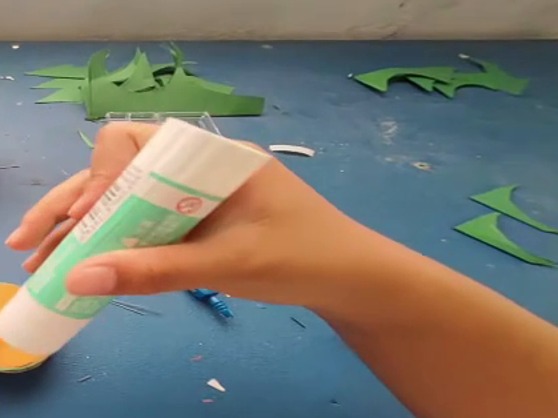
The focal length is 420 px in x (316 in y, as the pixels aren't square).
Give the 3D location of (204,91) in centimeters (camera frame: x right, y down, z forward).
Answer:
(-5.5, -13.9, 44.7)

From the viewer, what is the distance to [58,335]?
0.144 meters

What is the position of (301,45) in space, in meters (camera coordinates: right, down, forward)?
(0.014, -0.237, 0.636)

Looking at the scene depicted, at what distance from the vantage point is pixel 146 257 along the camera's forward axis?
0.401 ft

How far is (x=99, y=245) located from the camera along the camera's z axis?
0.128 m

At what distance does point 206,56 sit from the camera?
55.1 centimetres

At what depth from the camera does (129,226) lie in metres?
0.128

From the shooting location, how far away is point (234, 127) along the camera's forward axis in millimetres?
449

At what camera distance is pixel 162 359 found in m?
0.241

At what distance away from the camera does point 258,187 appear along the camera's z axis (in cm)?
15.9

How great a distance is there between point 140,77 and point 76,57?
0.096 meters

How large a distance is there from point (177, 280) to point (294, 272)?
0.038 meters

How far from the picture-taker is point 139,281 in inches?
4.78

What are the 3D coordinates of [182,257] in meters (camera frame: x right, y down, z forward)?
(-0.020, 0.016, 0.129)
